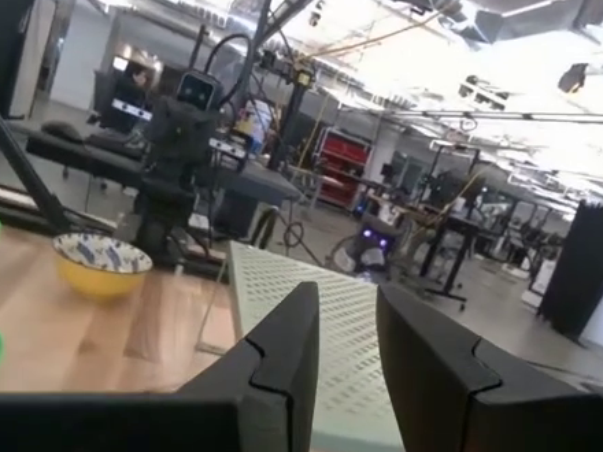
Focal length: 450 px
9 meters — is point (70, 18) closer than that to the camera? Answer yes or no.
yes

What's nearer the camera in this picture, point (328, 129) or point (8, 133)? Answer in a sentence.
Point (8, 133) is closer.

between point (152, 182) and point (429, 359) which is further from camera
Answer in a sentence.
Point (152, 182) is the farther one.

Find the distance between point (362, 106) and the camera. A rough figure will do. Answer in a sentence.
The camera is 5.1 meters from point (362, 106).

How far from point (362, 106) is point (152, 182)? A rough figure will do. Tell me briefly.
Approximately 4.7 meters.

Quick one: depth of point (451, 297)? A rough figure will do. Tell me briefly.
Looks like 5.0 meters.

